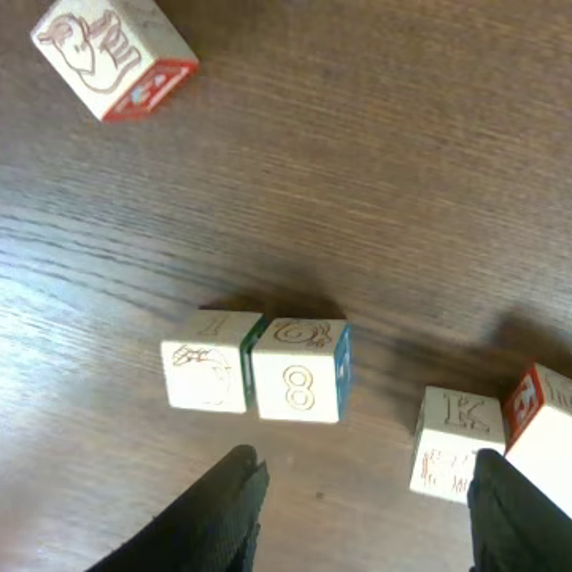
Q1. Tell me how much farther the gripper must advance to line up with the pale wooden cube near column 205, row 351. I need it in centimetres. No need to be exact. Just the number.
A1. 9

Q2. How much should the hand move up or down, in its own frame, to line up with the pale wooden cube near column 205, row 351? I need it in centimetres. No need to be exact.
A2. 3 down

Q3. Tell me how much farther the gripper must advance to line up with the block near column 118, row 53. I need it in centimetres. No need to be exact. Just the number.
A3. 10

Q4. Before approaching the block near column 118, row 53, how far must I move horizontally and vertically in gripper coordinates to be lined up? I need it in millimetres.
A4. 74 left; 70 up

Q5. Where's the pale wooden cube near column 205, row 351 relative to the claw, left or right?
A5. left

